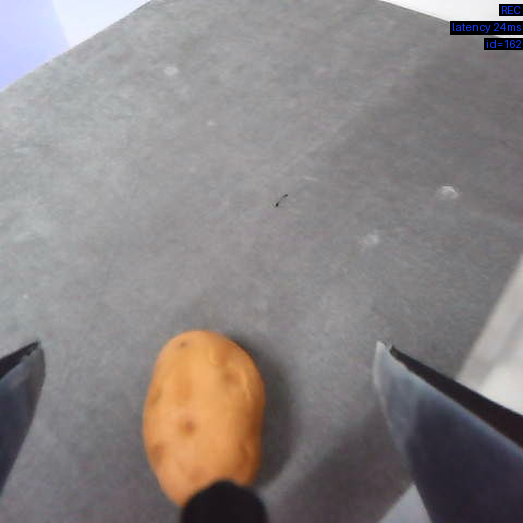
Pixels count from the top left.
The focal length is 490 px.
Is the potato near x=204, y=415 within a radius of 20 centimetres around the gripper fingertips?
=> yes
